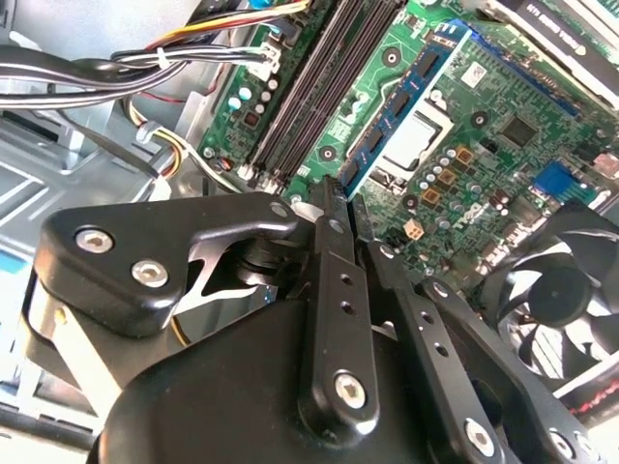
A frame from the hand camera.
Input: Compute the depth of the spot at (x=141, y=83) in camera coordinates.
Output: ~7.8 in
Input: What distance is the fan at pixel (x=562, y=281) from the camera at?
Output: ~8.5 in
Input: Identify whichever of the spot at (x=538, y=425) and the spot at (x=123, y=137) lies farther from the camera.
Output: the spot at (x=123, y=137)
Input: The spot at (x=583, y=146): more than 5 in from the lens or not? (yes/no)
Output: yes
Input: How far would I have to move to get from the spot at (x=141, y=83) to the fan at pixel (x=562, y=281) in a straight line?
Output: ~10.0 in
